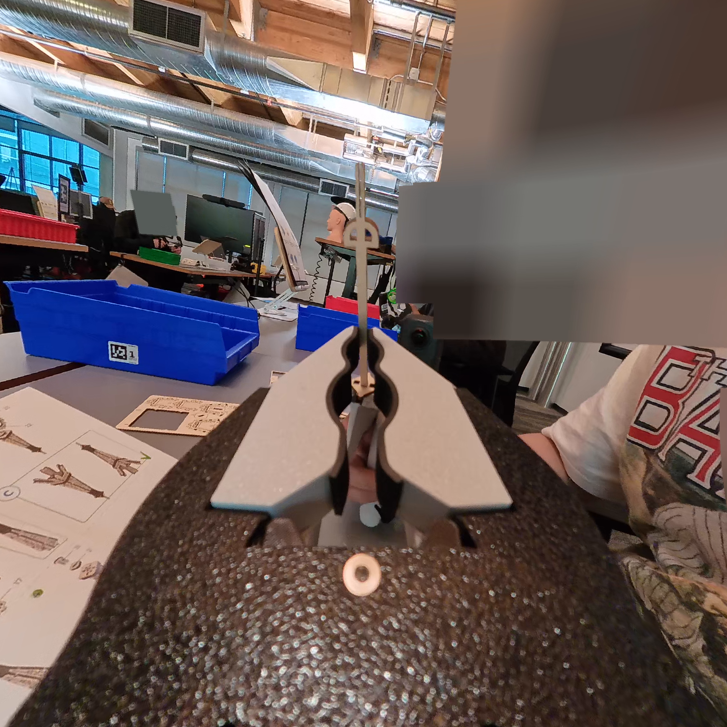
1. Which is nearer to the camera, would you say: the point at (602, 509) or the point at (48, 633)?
the point at (48, 633)
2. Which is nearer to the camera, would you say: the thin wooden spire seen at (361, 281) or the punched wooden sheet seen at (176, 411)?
the thin wooden spire
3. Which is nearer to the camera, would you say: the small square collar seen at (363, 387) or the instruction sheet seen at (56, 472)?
the small square collar
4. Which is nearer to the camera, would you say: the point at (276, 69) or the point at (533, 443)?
the point at (533, 443)
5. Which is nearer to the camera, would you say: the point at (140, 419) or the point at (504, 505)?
the point at (504, 505)
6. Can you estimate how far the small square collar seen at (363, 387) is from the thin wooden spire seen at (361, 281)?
6.6 cm
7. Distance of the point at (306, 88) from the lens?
300.7 cm
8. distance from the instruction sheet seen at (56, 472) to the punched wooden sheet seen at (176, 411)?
17.9 cm
